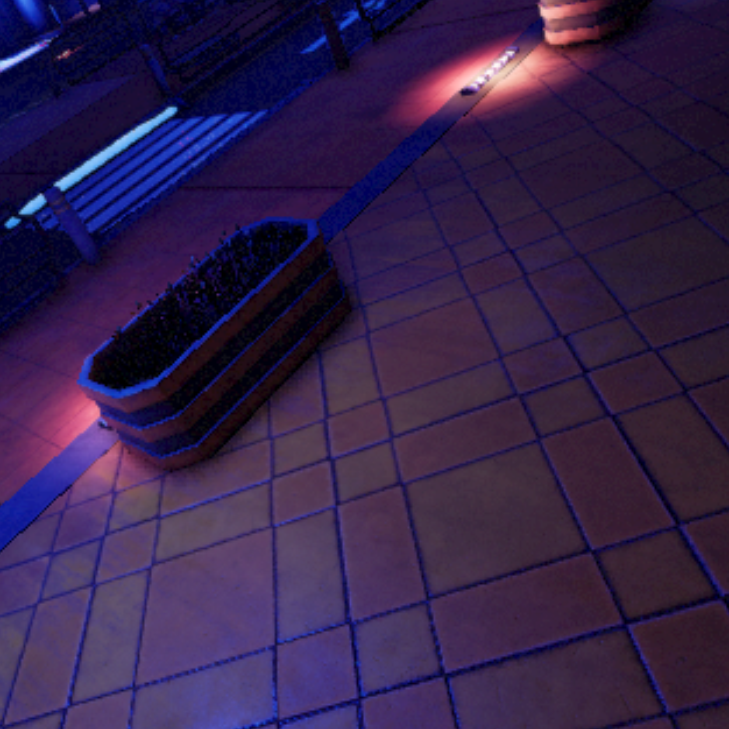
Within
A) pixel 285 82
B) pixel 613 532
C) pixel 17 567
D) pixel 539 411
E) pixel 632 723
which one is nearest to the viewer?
pixel 632 723

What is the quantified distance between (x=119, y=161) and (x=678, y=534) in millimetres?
12584

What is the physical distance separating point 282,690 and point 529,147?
5.90 metres

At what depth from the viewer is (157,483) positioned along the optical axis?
18.2 feet

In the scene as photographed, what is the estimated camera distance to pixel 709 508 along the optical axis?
12.7 ft

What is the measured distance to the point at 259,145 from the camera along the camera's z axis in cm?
1091

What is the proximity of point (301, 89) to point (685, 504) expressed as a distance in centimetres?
1030

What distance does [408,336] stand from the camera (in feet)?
19.4

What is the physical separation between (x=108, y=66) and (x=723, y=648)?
22667 mm

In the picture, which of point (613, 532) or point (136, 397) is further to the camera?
point (136, 397)

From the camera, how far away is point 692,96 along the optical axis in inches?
290

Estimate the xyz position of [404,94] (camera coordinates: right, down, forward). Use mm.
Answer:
(506, -3706, 10379)

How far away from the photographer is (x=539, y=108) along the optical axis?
8.41 metres

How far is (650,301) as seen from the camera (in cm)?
527

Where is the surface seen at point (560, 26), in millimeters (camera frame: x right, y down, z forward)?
(2350, -4117, 9369)

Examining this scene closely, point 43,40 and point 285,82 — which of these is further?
point 43,40

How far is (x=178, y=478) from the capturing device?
18.1 feet

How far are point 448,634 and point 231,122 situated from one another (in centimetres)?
1123

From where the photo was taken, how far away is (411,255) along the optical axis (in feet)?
22.6

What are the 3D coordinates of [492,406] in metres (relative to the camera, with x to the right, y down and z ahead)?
(0.83, 0.28, 4.98)

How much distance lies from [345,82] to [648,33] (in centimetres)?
461

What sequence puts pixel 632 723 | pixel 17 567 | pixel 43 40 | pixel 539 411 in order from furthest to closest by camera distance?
pixel 43 40 > pixel 17 567 > pixel 539 411 > pixel 632 723
